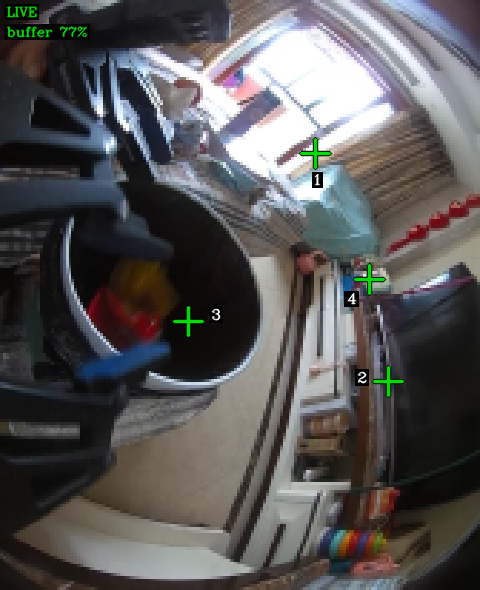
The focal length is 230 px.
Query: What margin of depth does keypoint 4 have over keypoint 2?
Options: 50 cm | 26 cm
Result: 50 cm
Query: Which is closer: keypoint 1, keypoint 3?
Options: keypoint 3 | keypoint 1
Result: keypoint 3
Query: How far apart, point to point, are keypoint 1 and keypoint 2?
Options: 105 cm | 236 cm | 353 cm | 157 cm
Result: 236 cm
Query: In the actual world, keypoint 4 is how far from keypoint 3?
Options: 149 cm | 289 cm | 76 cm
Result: 149 cm
